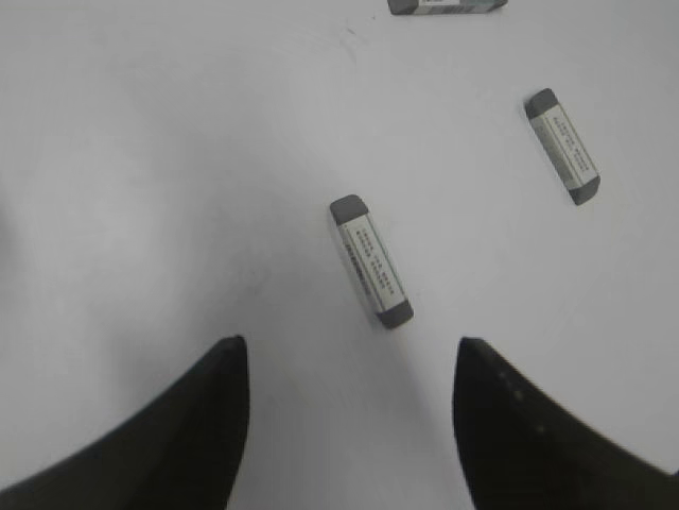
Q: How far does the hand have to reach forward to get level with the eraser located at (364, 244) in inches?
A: 5.1 inches
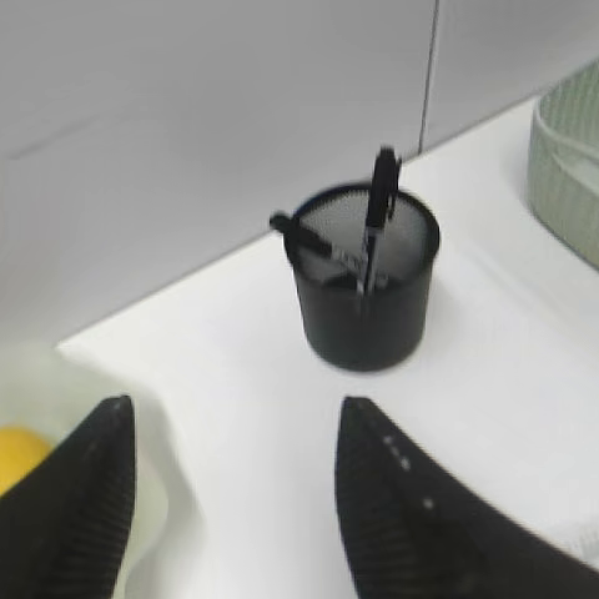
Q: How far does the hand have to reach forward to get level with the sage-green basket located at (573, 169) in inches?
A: 10.3 inches
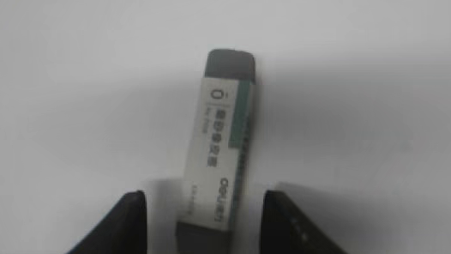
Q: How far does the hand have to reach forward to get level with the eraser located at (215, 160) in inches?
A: 0.4 inches
